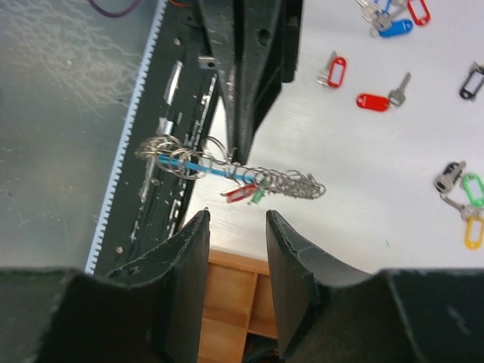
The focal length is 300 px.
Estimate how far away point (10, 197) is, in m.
0.504
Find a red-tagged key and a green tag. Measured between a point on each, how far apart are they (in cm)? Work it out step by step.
Red-tagged key: pixel (373, 102), depth ≈ 43.9 cm
Green tag: pixel (473, 185), depth ≈ 42.1 cm
Offset across the image ≈ 18.4 cm
Depth offset = 43.9 - 42.1 = 1.8 cm
Straight-line distance = √(offset across the image² + depth offset²) = √(18.4² + 1.8²) = 18.5 cm
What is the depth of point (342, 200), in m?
0.445
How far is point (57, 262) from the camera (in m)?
0.493
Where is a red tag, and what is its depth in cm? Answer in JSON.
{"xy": [419, 19], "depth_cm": 43.5}
